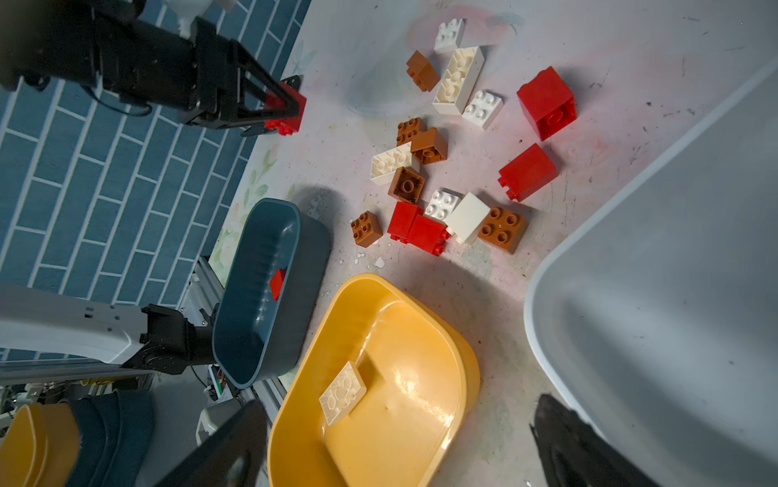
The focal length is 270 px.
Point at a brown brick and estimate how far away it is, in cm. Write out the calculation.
Pixel: (503, 227)
Opposite edges: (485, 220), (521, 237)
Size in the image = √((521 - 485)² + (237 - 220)²) = 40 px
Physical size ≈ 3.5 cm
Distance = focal length · physical size / size in the image = 270 · 3.5 / 40 = 23.6 cm
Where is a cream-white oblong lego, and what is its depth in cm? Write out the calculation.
Pixel: (347, 389)
Opposite edges: (329, 385), (355, 405)
Size in the image = √((355 - 329)² + (405 - 385)²) = 33 px
Physical size ≈ 3.7 cm
Distance = focal length · physical size / size in the image = 270 · 3.7 / 33 = 30.3 cm
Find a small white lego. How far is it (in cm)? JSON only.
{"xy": [484, 107], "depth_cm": 29.5}
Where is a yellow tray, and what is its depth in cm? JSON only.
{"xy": [387, 445], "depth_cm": 28.9}
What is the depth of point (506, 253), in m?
0.260
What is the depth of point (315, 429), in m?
0.337
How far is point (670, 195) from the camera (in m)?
0.190
